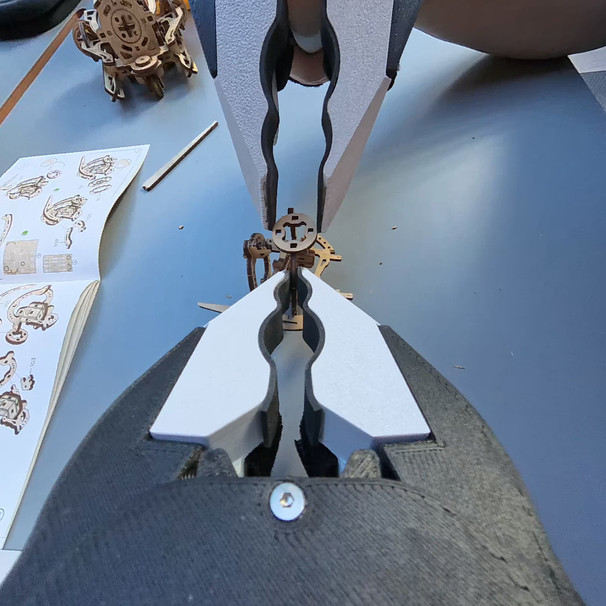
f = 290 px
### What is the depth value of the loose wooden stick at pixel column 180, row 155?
25.5 cm

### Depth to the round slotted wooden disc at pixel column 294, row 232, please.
14.4 cm

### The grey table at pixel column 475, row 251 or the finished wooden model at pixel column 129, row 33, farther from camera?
the finished wooden model

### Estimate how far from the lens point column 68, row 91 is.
33.3 cm

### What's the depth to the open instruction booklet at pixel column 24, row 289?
20.5 cm

